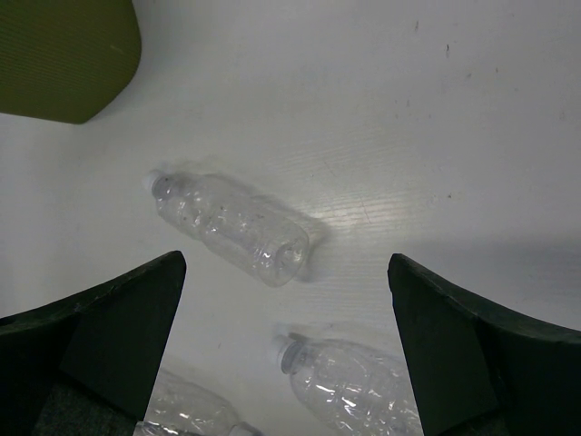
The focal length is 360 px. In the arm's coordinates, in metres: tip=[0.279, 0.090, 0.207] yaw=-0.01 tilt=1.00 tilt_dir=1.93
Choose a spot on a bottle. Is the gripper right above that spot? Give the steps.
Bottle: pixel (206, 206)
Spot straight below the gripper: (399, 244)
Offset right in the picture ~ -0.219 m
Offset up in the picture ~ 0.038 m
Picture right, in the arm's axes = (cos(yaw), sin(yaw)) = (cos(-0.01), sin(-0.01)) = (1.000, -0.010)
Picture up, in the arm's axes = (-sin(yaw), cos(yaw)) = (0.010, 1.000)
Move = offset right * picture right + offset up * picture up = -0.219 * (1.000, -0.010) + 0.038 * (0.010, 1.000) = (-0.219, 0.040) m
Goal = tip + move = (0.279, 0.090) + (-0.219, 0.040) = (0.060, 0.130) m
Length of the move = sqrt((-0.219)**2 + 0.040**2) = 0.223 m
Lined up (within 0.02 m)? 0.223 >= 0.02, so no
